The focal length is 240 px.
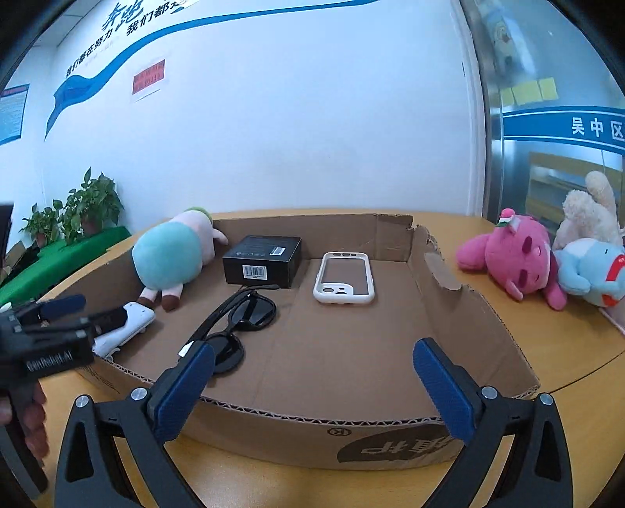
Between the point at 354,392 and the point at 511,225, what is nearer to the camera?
the point at 354,392

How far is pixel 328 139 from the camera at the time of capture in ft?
2.350

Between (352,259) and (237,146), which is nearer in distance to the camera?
(352,259)

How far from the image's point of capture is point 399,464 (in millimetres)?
100

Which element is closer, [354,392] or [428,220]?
[354,392]

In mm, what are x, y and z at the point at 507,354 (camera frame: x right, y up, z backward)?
(115, -50, -101)

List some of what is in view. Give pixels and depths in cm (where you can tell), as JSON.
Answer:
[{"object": "pale blue plush", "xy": [589, 273]}, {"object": "cardboard tray", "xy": [468, 312], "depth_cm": 16.1}, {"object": "teal plush", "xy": [168, 254], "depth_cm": 26.3}, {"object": "cream plush", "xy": [589, 215]}, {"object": "white phone case", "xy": [344, 279], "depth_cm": 32.1}, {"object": "pink plush", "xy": [515, 262], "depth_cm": 24.5}]

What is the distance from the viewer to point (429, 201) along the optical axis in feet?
2.498

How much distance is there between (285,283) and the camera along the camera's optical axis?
12.50 inches

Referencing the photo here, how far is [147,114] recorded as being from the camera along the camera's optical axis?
70.1 centimetres

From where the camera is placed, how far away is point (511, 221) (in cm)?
24.9

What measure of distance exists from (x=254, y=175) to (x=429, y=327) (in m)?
0.772

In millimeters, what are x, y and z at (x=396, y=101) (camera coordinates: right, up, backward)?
(281, 565, -625)

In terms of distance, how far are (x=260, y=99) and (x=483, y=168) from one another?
0.844 m

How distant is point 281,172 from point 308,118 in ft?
0.711

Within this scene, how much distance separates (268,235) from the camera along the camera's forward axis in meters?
0.400

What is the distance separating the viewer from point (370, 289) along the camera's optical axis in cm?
29.0

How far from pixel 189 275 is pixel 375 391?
0.269 metres
